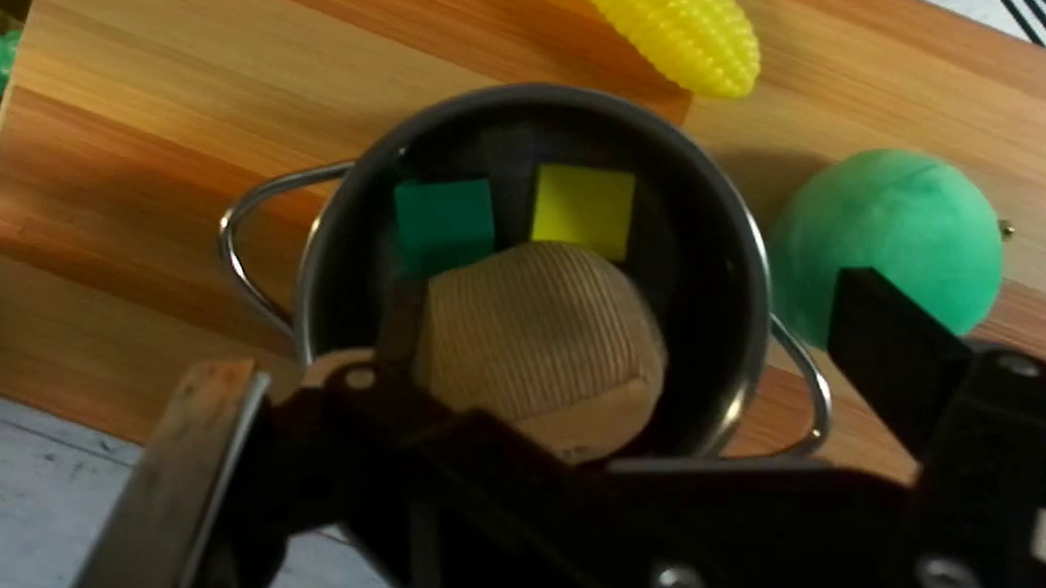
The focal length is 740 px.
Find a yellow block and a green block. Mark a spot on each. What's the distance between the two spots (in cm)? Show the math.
Yellow block: pixel (584, 197), depth ≈ 22.9 cm
Green block: pixel (444, 214), depth ≈ 22.3 cm
Difference across the image ≈ 4.3 cm
Depth difference = 22.9 − 22.3 = 0.6 cm
Total distance = √(difference across the image² + depth difference²) = √(4.3² + 0.6²) = 4.3 cm
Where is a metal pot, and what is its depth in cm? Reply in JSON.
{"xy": [701, 265], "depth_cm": 22.3}
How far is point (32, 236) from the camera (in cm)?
27.7
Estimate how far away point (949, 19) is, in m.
0.266
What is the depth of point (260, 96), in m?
0.273
